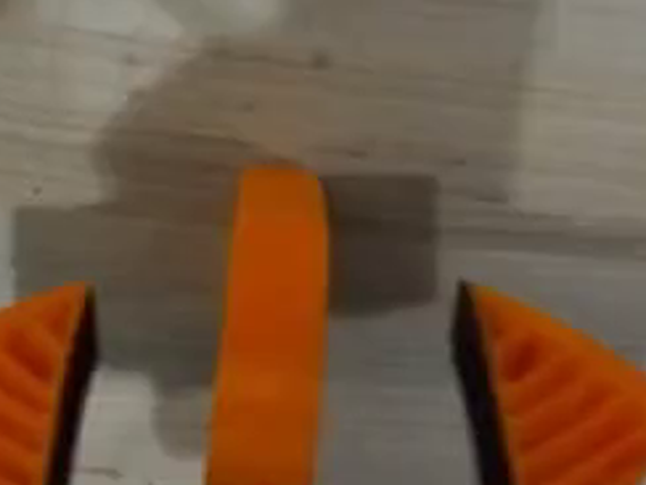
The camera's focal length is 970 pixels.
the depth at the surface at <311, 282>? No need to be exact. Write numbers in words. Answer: one hundred eighty-five millimetres
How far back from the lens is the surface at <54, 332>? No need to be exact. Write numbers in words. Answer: one hundred eighty millimetres
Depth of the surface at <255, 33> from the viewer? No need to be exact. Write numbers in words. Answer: two hundred thirty-four millimetres
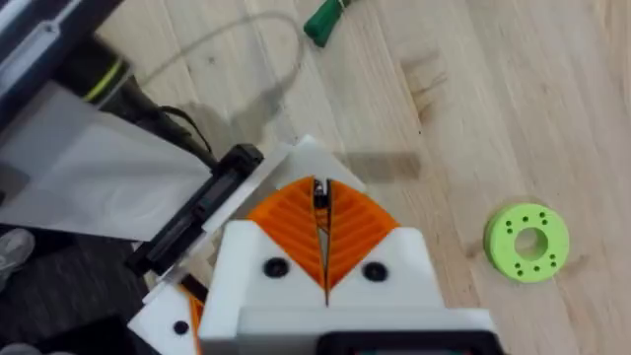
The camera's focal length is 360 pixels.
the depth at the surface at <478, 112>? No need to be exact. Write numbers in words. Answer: four hundred fourteen millimetres
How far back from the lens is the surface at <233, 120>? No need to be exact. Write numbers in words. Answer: four hundred ten millimetres
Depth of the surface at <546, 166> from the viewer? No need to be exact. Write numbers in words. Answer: four hundred eighteen millimetres
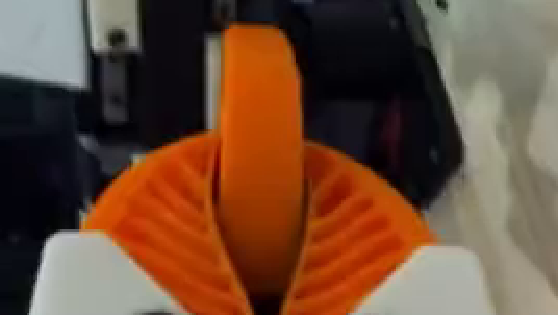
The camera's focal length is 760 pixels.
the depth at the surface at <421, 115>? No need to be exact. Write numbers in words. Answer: four hundred fifty-four millimetres
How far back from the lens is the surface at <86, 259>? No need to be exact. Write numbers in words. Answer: one hundred fifty-three millimetres
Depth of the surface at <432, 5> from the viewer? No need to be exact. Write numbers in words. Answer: four hundred fifty-five millimetres
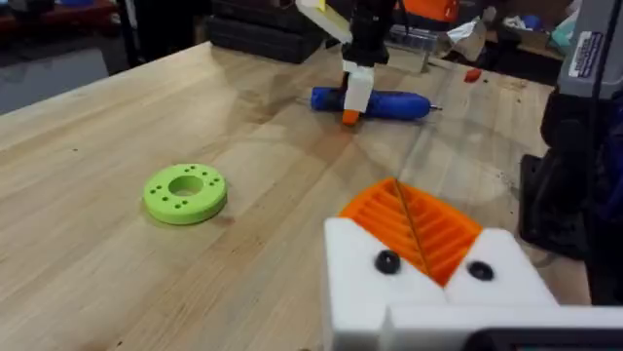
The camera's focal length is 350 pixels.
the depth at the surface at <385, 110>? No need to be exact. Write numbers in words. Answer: six hundred five millimetres
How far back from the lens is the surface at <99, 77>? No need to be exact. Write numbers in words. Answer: one thousand four hundred sixty-eight millimetres
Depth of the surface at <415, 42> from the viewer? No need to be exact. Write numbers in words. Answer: seven hundred seventy-five millimetres
